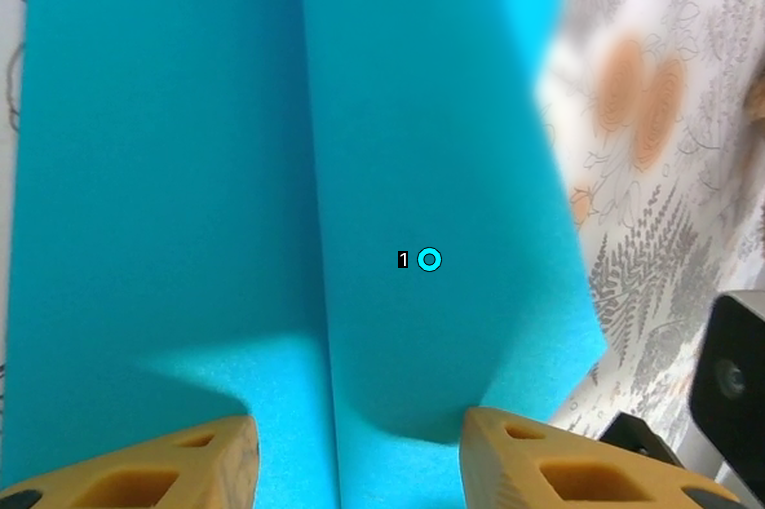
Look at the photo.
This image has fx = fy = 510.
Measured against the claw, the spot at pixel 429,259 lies right.
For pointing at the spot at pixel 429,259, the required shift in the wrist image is up.
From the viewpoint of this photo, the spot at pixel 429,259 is 82 mm away.
